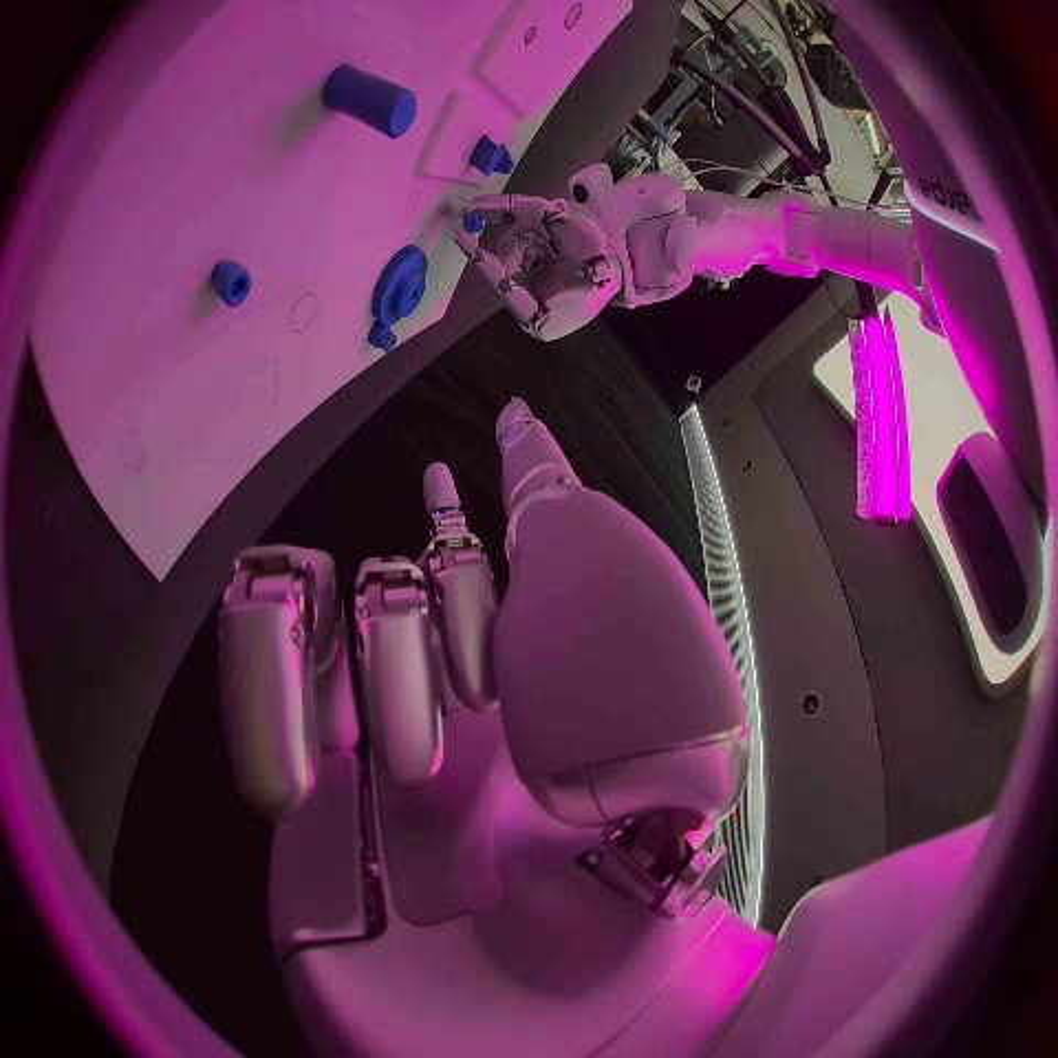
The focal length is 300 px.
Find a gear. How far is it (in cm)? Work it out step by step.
Pixel: (397, 294)
Edges: (383, 321), (418, 252)
Apparent size = √((418 − 383)² + (321 − 252)²) = 77 px
Physical size ≈ 5.6 cm
Distance from the camera = focal length × physical size ÷ apparent size = 300 × 5.6 ÷ 77 = 21.8 cm
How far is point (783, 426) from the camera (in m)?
1.844
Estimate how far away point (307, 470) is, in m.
0.285
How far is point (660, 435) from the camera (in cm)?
207.2
